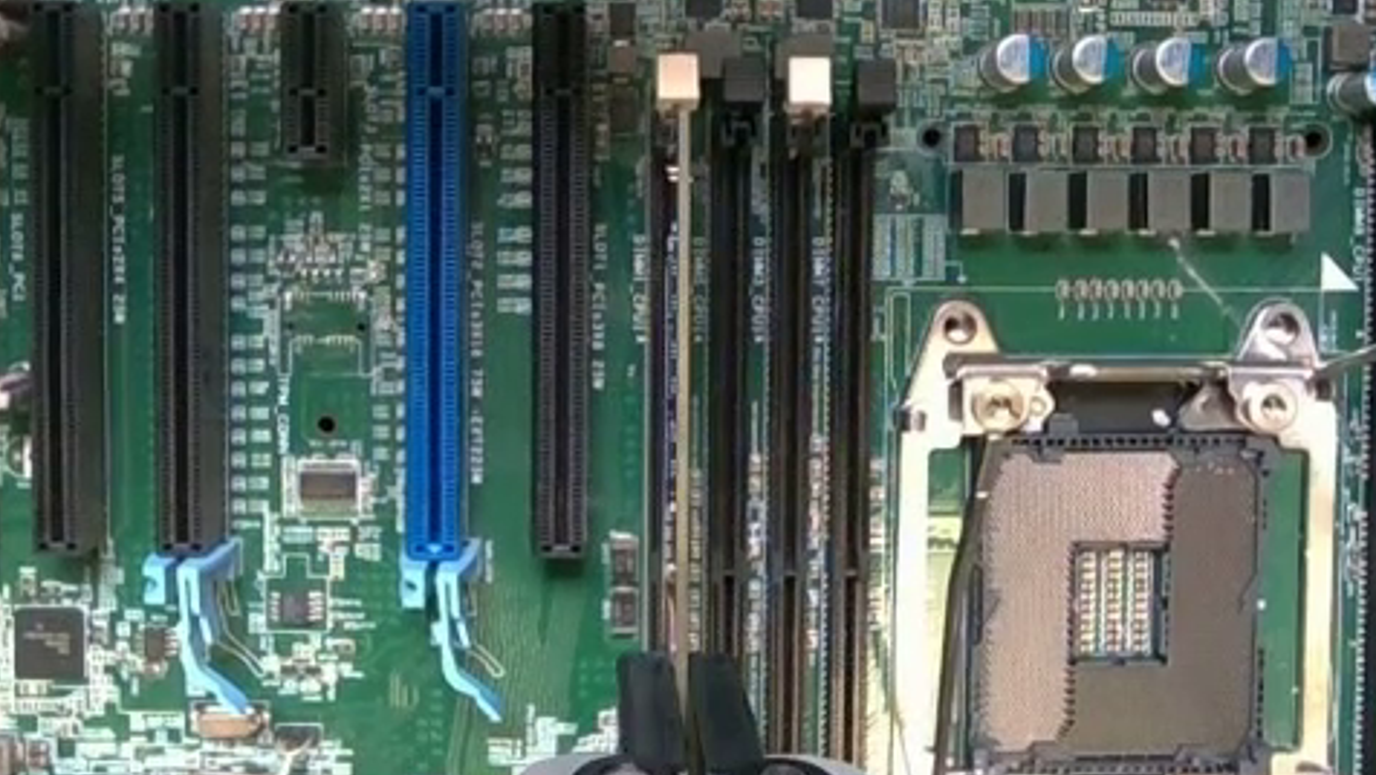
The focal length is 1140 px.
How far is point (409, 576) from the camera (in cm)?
18.4
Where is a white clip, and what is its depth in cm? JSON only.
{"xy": [677, 76], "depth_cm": 17.4}
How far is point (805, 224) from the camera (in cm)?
19.2
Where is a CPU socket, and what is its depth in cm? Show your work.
Location: (1102, 600)
Edges: (883, 581), (1336, 581)
Size in the image = 1336 - 883 = 453 px
Real size ~ 8.0 cm
Distance = focal length * real size / size in the image = 1140 * 8.0 / 453 = 20.1 cm
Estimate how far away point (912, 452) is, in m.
0.19
